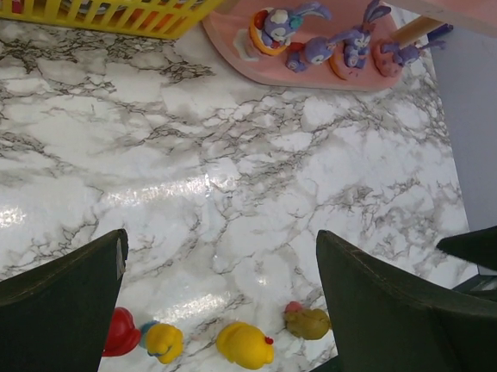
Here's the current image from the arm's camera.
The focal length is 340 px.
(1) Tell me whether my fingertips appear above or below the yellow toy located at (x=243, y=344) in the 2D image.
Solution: above
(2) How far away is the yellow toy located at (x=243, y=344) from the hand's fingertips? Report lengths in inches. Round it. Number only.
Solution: 8
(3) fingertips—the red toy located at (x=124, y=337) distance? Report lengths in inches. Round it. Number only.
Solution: 7
